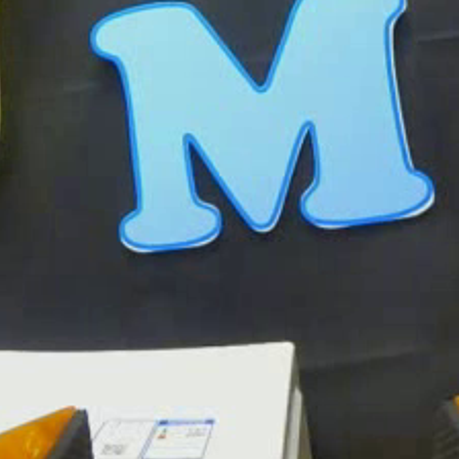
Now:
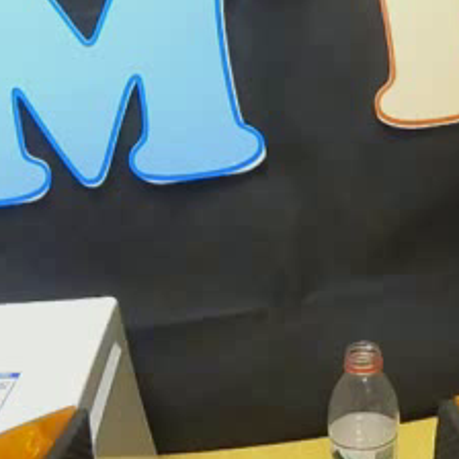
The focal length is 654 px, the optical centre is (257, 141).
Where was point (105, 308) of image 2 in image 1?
[285, 353]
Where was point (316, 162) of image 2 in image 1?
out of view
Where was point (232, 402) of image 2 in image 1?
[393, 441]
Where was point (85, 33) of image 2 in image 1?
[257, 80]
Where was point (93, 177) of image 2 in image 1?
[264, 222]
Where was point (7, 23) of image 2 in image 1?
[178, 69]
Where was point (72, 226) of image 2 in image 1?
[242, 270]
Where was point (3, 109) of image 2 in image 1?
[174, 154]
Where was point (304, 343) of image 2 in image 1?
out of view
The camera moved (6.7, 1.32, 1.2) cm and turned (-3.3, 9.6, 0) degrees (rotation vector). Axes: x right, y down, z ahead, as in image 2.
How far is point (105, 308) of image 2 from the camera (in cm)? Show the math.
Same point in image 1: (285, 353)
Lens distortion: too large to triangulate
Depth by eye ≈ 58.3 cm
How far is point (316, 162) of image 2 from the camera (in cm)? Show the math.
Same point in image 1: out of view, so can't triangulate
Depth by eye ≈ 67.3 cm
